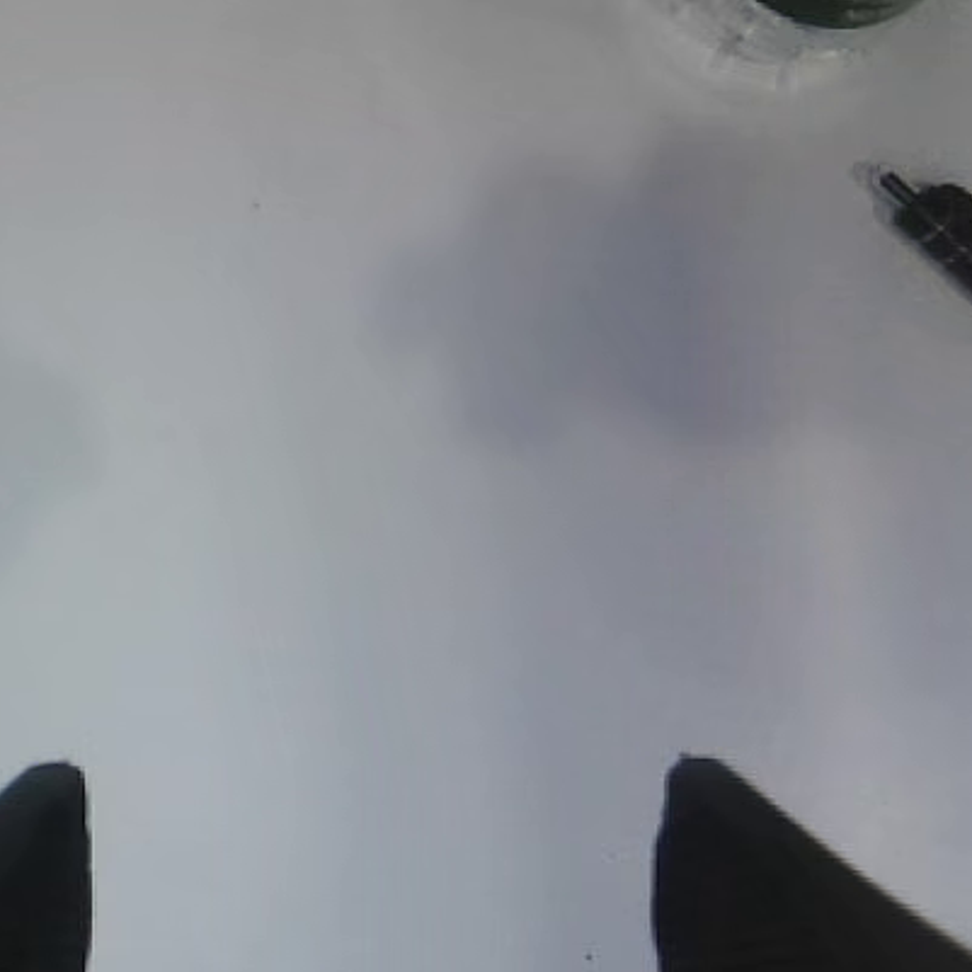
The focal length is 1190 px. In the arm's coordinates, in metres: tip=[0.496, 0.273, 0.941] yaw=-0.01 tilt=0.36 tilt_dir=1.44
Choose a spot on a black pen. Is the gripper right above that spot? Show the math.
Black pen: pixel (939, 219)
Spot straight below the gripper: (329, 658)
Offset right in the image ~ 0.144 m
Offset up in the image ~ 0.105 m
Image right, in the arm's axes = (cos(yaw), sin(yaw)) = (cos(-0.01), sin(-0.01)) = (1.000, -0.010)
Image up, in the arm's axes = (-sin(yaw), cos(yaw)) = (0.010, 1.000)
Move = offset right * image right + offset up * image up = 0.144 * (1.000, -0.010) + 0.105 * (0.010, 1.000) = (0.145, 0.104) m
Goal = tip + move = (0.496, 0.273) + (0.145, 0.104) = (0.641, 0.377) m
Distance to move = sqrt(0.145**2 + 0.104**2) = 0.178 m
Lined up (within 0.02 m)? 0.178 >= 0.02, so no
